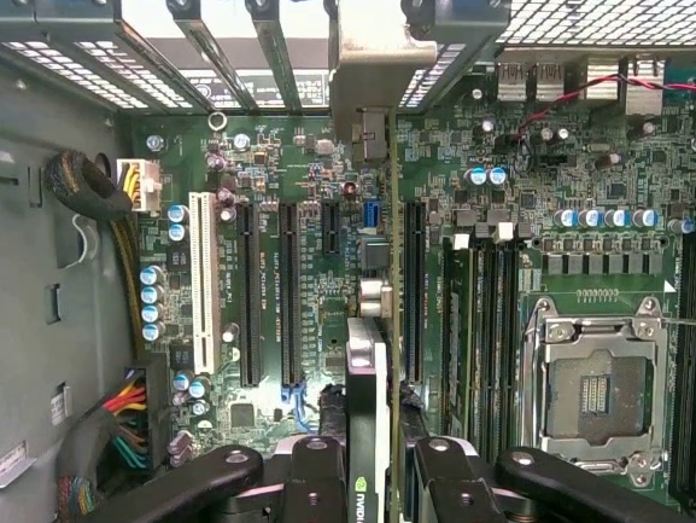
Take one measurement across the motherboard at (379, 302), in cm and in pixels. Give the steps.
Real span ≈ 27.0 cm
Endpoints: (144, 302), (678, 302)
Span in pixels = 678 - 144 = 534 px
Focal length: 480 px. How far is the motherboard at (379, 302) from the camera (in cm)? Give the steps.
Depth = focal length * real span / span in pixels = 480 * 27.0 / 534 = 24.3 cm
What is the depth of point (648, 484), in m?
0.251
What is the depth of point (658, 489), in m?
0.252
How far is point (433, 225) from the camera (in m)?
0.237
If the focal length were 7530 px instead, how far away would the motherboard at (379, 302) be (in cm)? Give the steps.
Depth = focal length * real span / span in pixels = 7530 * 27.0 / 534 = 380.7 cm
